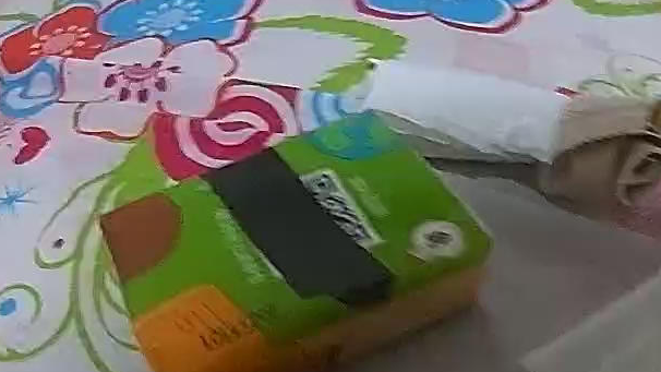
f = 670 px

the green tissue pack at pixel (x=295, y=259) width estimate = 72 mm
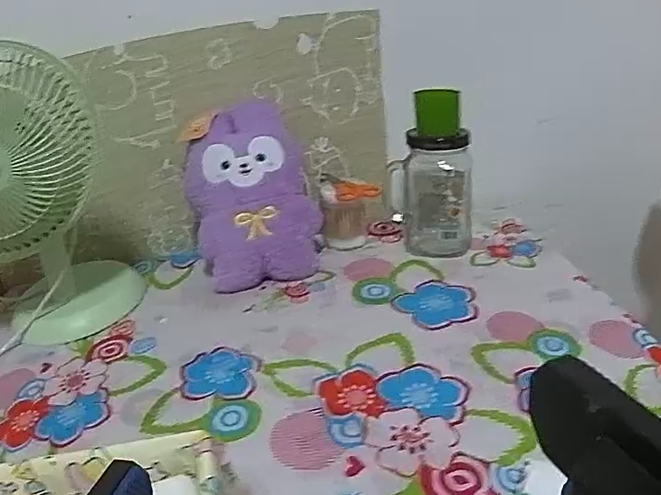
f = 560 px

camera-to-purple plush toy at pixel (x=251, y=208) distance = 583 mm
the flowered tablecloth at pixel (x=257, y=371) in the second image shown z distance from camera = 473 mm
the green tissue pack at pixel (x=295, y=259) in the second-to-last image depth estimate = 133 mm
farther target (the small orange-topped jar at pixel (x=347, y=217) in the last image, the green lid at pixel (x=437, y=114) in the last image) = The small orange-topped jar
